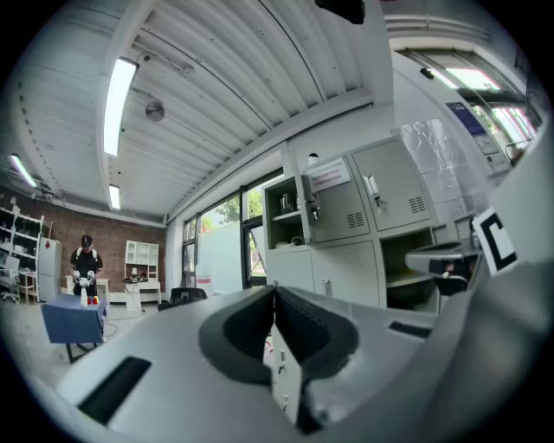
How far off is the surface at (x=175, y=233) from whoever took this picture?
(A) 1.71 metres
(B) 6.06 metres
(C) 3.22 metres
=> (C) 3.22 metres
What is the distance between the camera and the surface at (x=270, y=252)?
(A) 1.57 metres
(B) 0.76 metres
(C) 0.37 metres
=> (B) 0.76 metres
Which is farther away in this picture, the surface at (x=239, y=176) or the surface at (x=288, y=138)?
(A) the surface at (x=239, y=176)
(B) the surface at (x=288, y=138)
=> (A) the surface at (x=239, y=176)
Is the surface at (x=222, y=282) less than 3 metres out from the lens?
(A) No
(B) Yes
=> (B) Yes
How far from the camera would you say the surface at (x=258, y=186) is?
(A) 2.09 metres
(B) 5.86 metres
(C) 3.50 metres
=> (A) 2.09 metres
